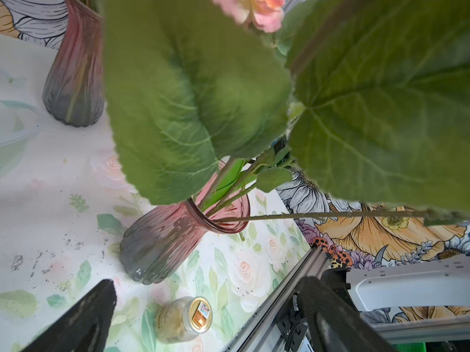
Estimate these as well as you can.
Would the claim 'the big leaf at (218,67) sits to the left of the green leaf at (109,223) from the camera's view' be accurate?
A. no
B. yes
A
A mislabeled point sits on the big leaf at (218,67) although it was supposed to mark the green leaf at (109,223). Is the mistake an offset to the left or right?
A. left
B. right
B
